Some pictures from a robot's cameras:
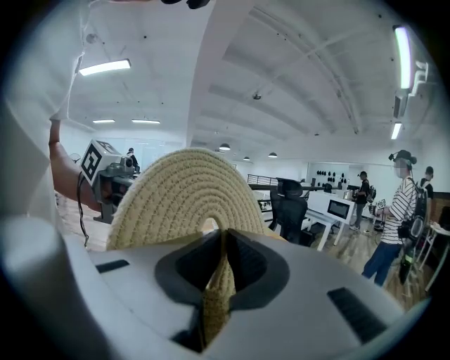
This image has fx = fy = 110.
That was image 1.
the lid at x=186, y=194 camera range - 10.6 cm
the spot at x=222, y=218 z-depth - 11.4 cm
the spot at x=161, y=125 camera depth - 484.6 cm
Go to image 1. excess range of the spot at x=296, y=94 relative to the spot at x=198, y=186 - 209.3 cm
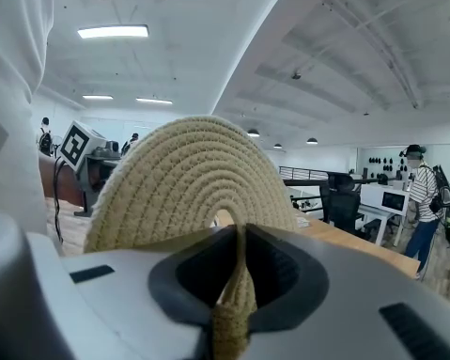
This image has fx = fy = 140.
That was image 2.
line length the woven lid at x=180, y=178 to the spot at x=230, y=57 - 386.6 cm
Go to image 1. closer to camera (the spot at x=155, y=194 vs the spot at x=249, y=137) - the spot at x=155, y=194
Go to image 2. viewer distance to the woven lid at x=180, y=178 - 10.7 cm
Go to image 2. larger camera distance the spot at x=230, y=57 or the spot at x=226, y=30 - the spot at x=230, y=57
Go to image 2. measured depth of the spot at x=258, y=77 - 331.3 cm
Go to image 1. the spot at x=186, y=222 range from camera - 9.9 cm
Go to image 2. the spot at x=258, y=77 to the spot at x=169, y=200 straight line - 444.8 cm
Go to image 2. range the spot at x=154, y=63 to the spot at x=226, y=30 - 231.2 cm
